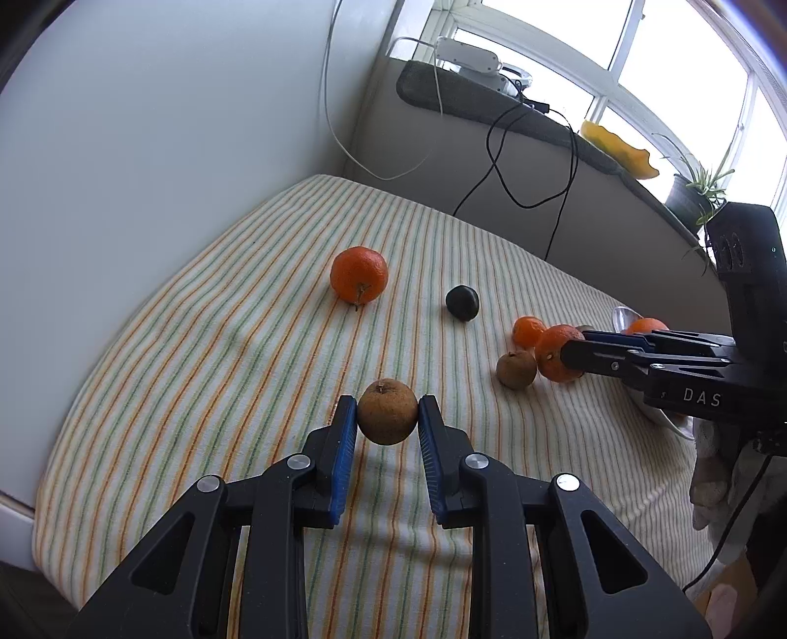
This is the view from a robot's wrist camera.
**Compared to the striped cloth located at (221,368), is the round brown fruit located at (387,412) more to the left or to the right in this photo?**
right

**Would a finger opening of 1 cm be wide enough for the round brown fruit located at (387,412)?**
no

